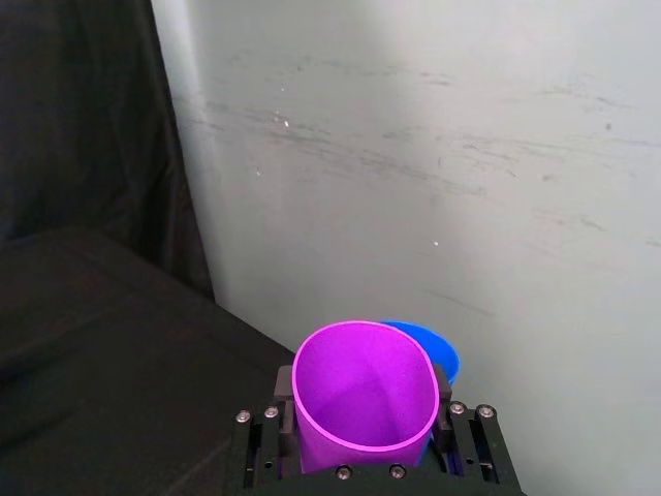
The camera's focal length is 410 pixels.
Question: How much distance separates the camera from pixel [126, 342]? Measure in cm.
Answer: Roughly 48.7 centimetres from the viewpoint.

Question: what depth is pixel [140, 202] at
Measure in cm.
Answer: Somewhere near 85.0 centimetres.

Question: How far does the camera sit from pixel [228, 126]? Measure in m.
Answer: The camera is 0.862 metres from pixel [228, 126].

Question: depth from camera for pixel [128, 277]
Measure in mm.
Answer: 616 millimetres.

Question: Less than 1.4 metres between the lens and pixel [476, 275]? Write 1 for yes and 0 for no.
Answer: 1

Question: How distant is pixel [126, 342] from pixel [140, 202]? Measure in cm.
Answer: approx 44.6 centimetres

